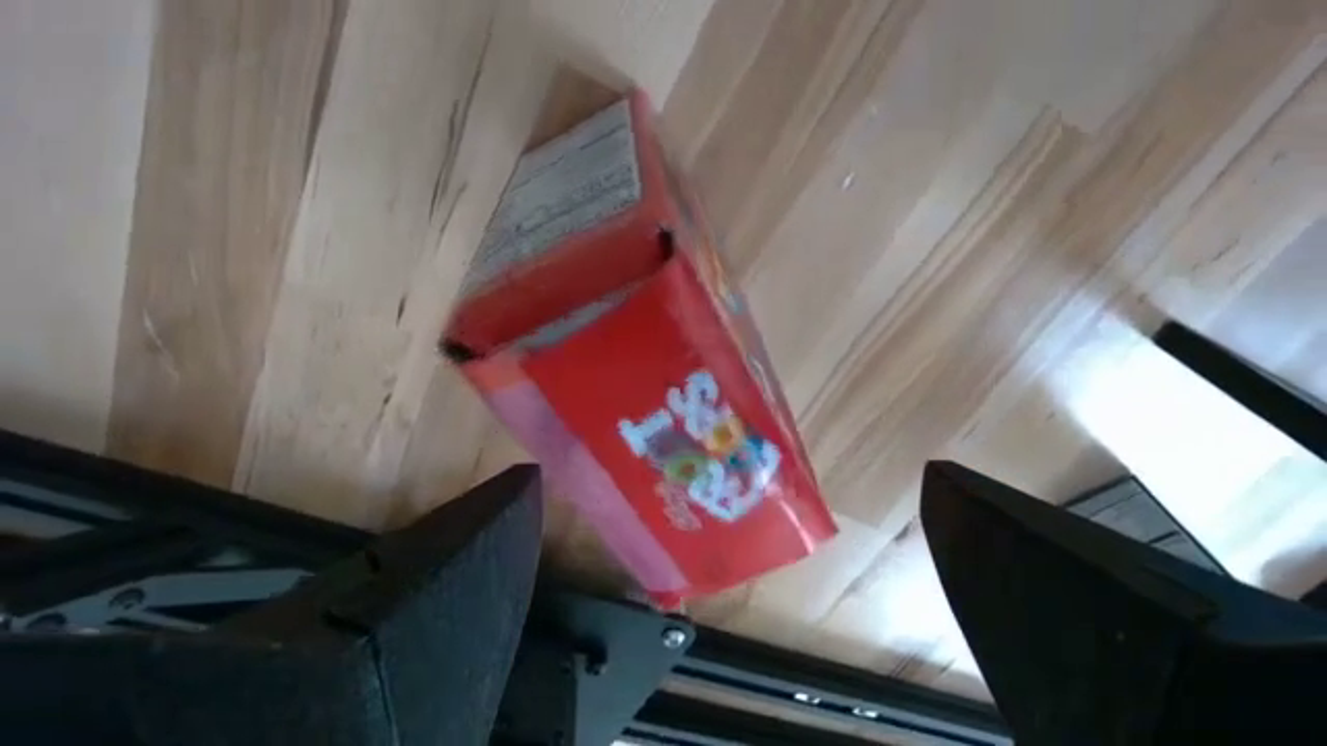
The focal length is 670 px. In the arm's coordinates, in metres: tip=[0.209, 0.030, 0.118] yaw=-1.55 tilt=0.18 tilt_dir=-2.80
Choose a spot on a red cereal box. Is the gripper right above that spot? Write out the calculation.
Red cereal box: pixel (643, 434)
Spot straight below the gripper: (739, 479)
Error right in the picture: about -0.016 m
Error up in the picture: about 0.009 m
Picture right, in the arm's axes = (cos(yaw), sin(yaw)) = (cos(-1.55), sin(-1.55)) = (0.021, -1.000)
Picture up, in the arm's axes = (-sin(yaw), cos(yaw)) = (1.000, 0.021)
Move = error right * picture right + error up * picture up = -0.016 * (0.021, -1.000) + 0.009 * (1.000, 0.021) = (0.009, 0.016) m
Goal = tip + move = (0.209, 0.030) + (0.009, 0.016) = (0.218, 0.046) m
Length of the move = sqrt(0.009^2 + 0.016^2) = 0.018 m
Lined up (within 0.02 m)? 0.018 < 0.02, so yes
